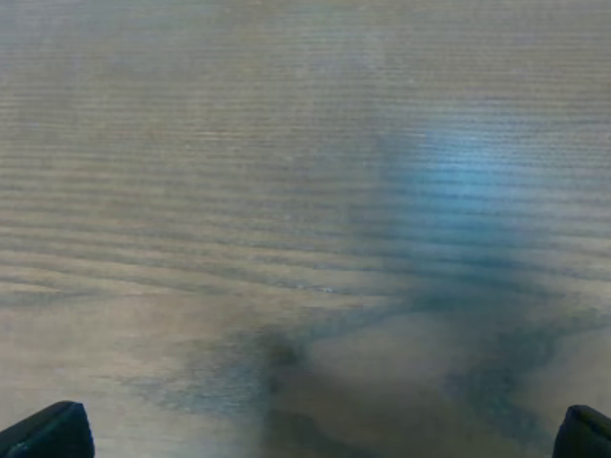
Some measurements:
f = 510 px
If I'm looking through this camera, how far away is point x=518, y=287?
19.0 cm.
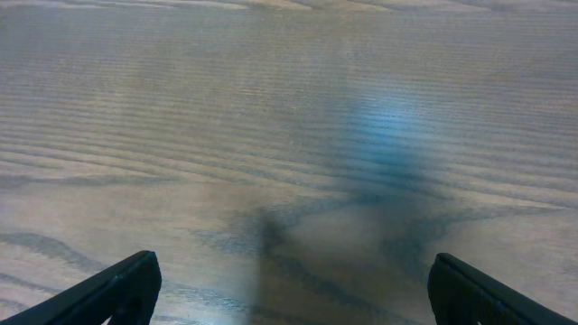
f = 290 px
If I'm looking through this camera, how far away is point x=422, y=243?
17.6 cm.
